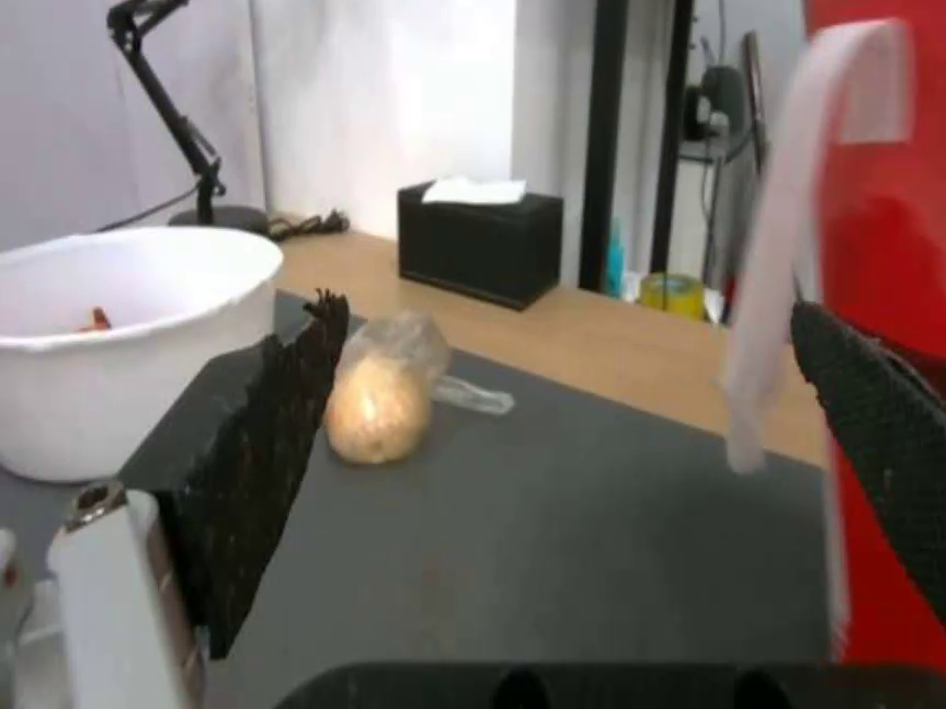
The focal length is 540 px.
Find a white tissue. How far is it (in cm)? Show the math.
Location: (447, 190)
Endpoints: (428, 189), (524, 191)
Span in the image = √((524 - 428)² + (191 - 189)²) = 96 px
Actual span ≈ 13.1 cm
Distance from the camera = focal length · actual span / span in the image = 540 · 13.1 / 96 = 73.7 cm
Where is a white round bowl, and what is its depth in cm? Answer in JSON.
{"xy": [184, 294], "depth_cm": 53.8}
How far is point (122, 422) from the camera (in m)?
0.368
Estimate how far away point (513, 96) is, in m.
0.780
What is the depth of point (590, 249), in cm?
91.0
